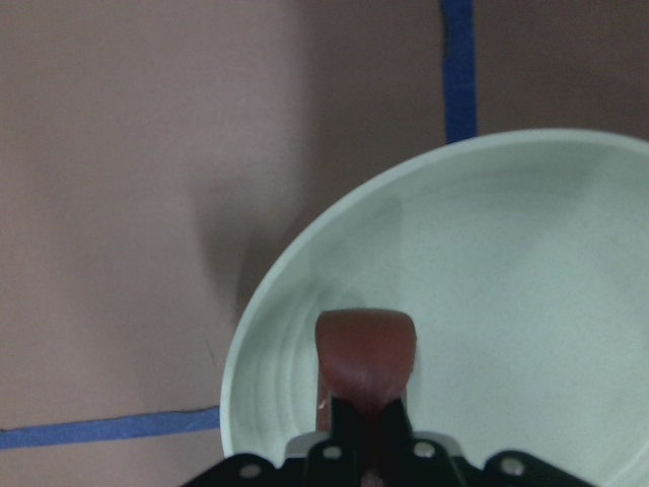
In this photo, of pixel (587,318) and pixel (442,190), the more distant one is pixel (587,318).
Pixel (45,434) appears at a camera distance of eight inches.
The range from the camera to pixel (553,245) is six inches.
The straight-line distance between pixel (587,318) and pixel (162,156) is six inches.
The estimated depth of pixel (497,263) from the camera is seven inches.
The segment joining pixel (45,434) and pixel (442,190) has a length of seven inches.
